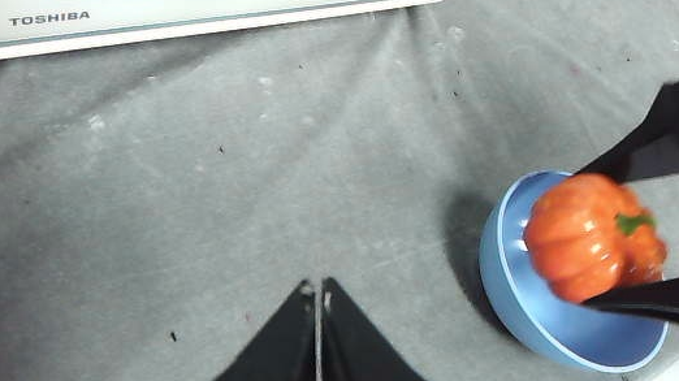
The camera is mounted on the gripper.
For the tool tip to get to the blue bowl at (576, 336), move it 17.6 centimetres right, 18.8 centimetres down and 23.3 centimetres forward.
From the end effector fingertips to the orange pumpkin it is 26.5 centimetres.
